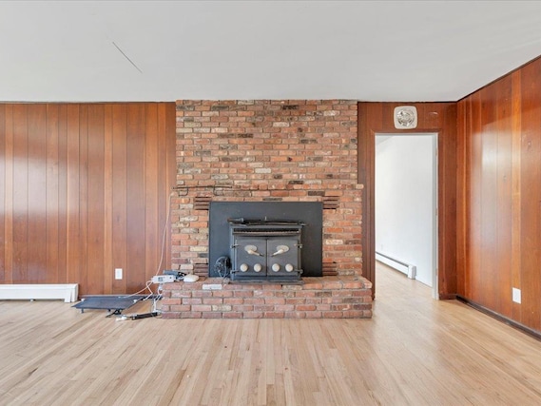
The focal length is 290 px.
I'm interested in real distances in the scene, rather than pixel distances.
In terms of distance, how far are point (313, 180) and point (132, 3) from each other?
2301 mm

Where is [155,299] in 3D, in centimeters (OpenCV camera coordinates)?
(-134, 111, 336)

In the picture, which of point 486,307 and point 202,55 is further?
point 486,307

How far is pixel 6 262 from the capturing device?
11.3 ft

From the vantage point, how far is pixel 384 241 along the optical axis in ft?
18.7

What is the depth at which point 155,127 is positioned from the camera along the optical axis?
3.49m

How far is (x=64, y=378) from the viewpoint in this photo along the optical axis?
1882 millimetres

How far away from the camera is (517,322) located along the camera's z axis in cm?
264

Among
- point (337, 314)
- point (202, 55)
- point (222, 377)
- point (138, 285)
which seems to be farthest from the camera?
point (138, 285)

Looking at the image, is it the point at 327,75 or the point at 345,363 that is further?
the point at 327,75

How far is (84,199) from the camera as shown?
11.4 feet

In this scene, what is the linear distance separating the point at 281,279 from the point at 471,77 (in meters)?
2.69

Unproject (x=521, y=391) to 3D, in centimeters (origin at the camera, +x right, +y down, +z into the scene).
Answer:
(152, 114, 179)

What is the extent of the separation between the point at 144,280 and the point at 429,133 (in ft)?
12.6

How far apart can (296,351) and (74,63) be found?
118 inches

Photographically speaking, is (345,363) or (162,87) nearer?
(345,363)

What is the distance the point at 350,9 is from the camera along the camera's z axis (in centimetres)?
179

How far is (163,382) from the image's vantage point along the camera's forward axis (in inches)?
72.4

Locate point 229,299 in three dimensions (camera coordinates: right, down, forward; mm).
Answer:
(-415, 969, 2937)

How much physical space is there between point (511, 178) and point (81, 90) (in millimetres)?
4378

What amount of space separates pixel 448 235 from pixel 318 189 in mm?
1645

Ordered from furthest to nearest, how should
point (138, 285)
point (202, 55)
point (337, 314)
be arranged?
point (138, 285)
point (337, 314)
point (202, 55)

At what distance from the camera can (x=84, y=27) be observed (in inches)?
77.4
